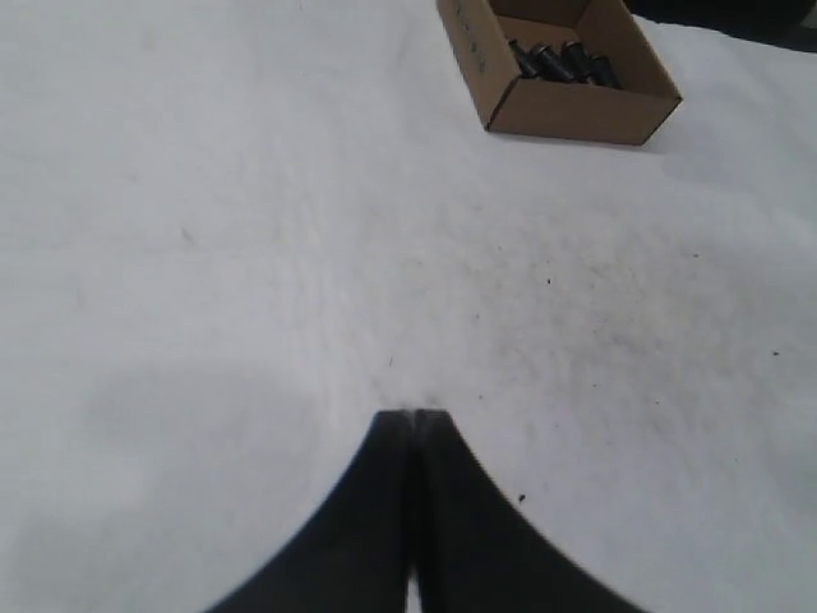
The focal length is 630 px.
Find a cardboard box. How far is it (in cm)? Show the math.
Pixel: (515, 105)
Edge pixels: (462, 72), (665, 72)
Size in pixels = 665 - 462 = 203 px
Real size ≈ 16.0 cm
Distance = focal length * real size / size in pixels = 630 * 16.0 / 203 = 49.7 cm
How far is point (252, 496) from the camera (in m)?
0.265
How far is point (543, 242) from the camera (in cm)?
42.3
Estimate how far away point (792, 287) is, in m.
0.488
